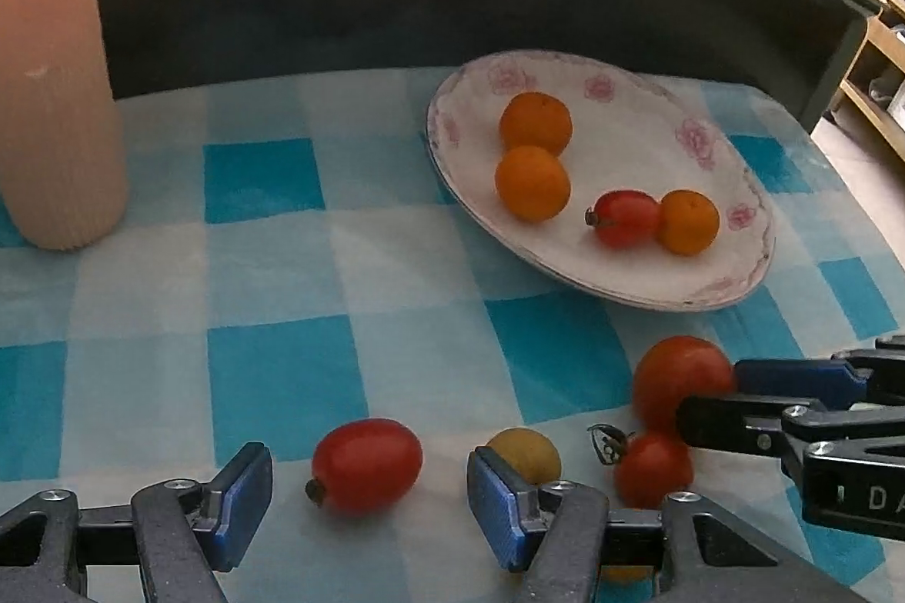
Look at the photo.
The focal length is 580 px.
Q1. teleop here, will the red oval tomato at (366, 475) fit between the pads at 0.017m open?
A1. no

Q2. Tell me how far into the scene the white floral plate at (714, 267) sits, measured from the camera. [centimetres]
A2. 23.7cm

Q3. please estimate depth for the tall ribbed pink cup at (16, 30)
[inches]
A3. 5.5in

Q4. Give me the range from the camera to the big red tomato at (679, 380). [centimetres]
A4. 18.3cm

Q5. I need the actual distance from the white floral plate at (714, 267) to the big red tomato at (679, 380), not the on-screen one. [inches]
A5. 3.5in

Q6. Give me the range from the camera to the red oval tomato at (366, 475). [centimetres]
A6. 16.4cm

